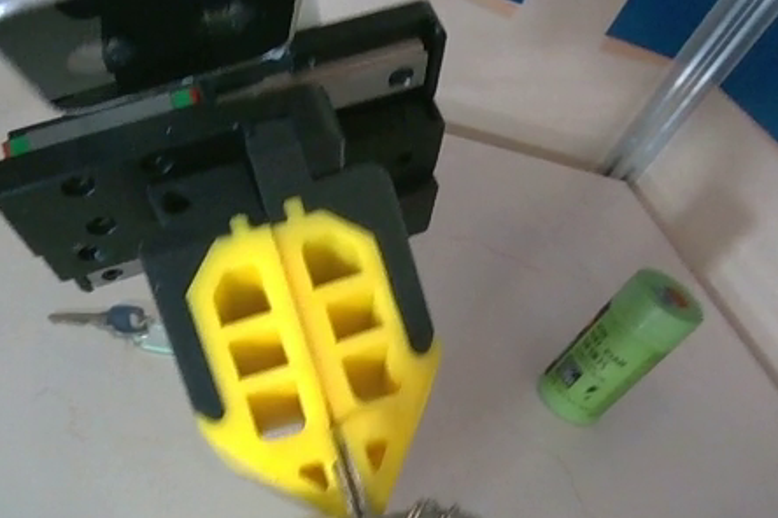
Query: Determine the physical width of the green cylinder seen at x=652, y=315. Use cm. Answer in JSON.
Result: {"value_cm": 4.6}
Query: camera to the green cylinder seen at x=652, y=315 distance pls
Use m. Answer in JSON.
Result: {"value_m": 0.411}
